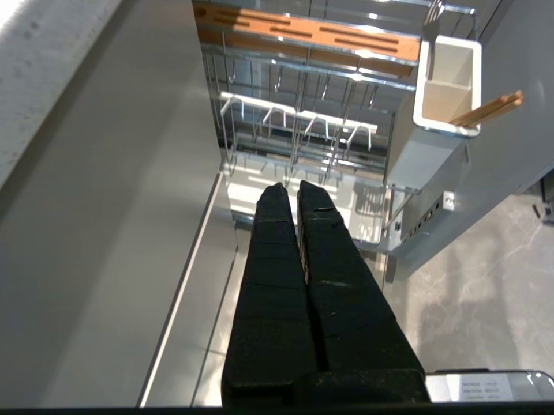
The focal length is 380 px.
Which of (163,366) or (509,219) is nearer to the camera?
(163,366)

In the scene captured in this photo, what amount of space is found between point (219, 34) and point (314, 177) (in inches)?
16.08

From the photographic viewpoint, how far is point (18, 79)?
140mm

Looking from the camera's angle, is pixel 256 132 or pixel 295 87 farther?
pixel 256 132

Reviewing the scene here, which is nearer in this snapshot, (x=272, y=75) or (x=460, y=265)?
(x=272, y=75)

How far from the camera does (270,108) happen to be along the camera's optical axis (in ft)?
1.905

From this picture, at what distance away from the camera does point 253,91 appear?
24.80 inches

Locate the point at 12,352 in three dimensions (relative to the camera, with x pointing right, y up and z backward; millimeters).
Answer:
(-138, -76, -186)

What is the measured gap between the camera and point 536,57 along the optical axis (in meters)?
0.463

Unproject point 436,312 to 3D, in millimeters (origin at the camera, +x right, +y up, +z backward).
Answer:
(382, -255, -927)

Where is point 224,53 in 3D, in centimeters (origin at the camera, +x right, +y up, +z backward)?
(-8.2, 23.6, -57.3)

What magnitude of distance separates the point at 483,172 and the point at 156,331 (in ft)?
1.542

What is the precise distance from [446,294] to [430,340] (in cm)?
12.4

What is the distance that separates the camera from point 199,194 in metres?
0.486

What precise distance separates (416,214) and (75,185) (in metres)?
0.665

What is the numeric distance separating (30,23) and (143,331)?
11.83 inches

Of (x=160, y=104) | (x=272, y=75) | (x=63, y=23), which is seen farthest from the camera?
(x=272, y=75)

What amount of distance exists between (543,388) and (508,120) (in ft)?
1.547

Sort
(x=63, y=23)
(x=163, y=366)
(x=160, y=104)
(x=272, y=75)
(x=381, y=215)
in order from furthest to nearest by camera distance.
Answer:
1. (x=381, y=215)
2. (x=272, y=75)
3. (x=163, y=366)
4. (x=160, y=104)
5. (x=63, y=23)

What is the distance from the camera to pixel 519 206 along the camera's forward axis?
105.4 cm

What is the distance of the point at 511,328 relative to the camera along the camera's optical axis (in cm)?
91.9

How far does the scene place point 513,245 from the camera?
1.006 metres

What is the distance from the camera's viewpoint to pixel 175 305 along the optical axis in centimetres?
44.1
